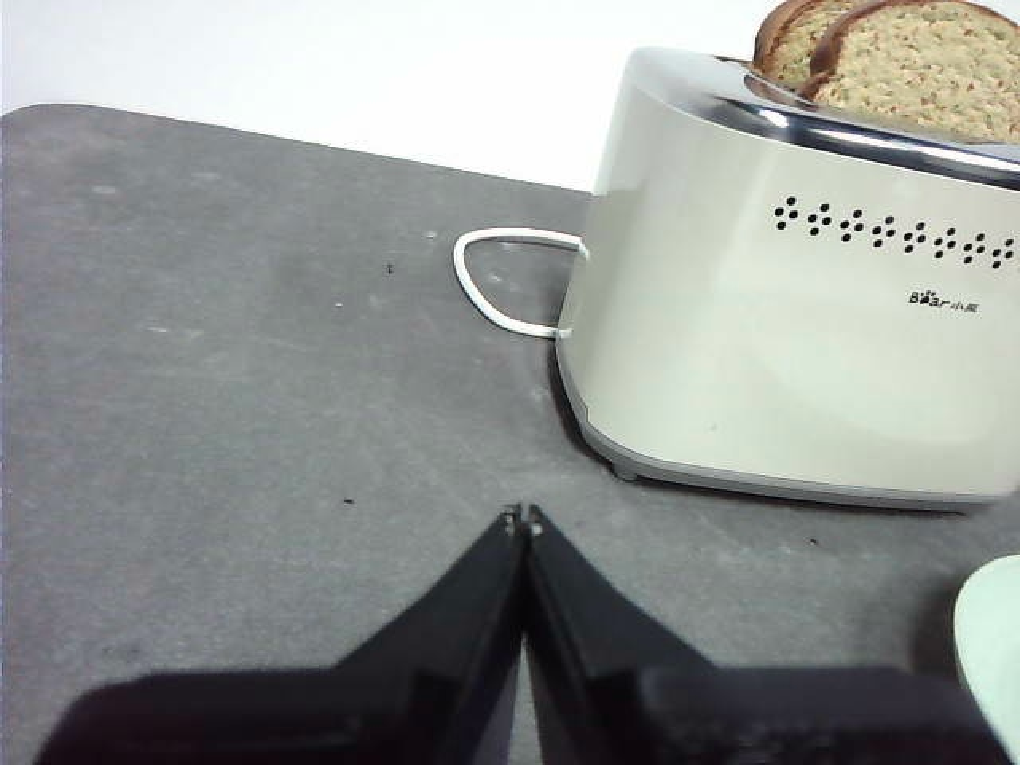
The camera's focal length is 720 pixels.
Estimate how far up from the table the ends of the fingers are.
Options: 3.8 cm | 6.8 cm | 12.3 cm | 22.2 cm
12.3 cm
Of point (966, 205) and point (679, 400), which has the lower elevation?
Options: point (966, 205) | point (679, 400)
point (679, 400)
